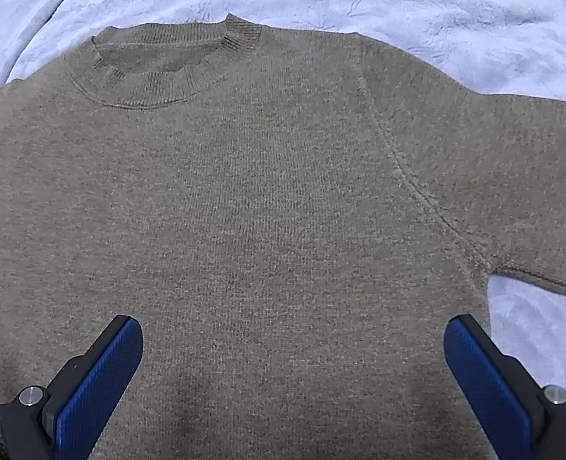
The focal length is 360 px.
Operator: depth from camera for the spot at pixel (246, 13)
Report lengths in cm. Round it. Answer in a sentence.
Robot: Seen from the camera, the spot at pixel (246, 13) lies at a depth of 27 centimeters.
Operator: Ranking the spot at pixel (320, 305) and the spot at pixel (341, 49) by distance from the camera, which comes out farther? Answer in a sentence.
Robot: Of the spot at pixel (320, 305) and the spot at pixel (341, 49), the more distant from the viewpoint is the spot at pixel (341, 49).
Operator: Estimate depth: the spot at pixel (534, 64). Report lengths in cm. Round it. Answer in a sentence.
Robot: The spot at pixel (534, 64) has a depth from the camera of 23 centimeters.
Operator: How far is the spot at pixel (526, 111) from where the picture was taken in cm? Round it. Answer in a sentence.
Robot: The distance between the lens and the spot at pixel (526, 111) is 20 centimeters.
Operator: Please tell me the depth of the spot at pixel (387, 237) as seen from the camera. Report lengths in cm. Round it. Answer in a sentence.
Robot: From where the picture was taken, the spot at pixel (387, 237) is about 18 centimeters away.
Operator: For this image, determine the depth of the spot at pixel (543, 181). Report lengths in cm. Round it. Answer in a sentence.
Robot: The scene depth at the spot at pixel (543, 181) is 18 centimeters.
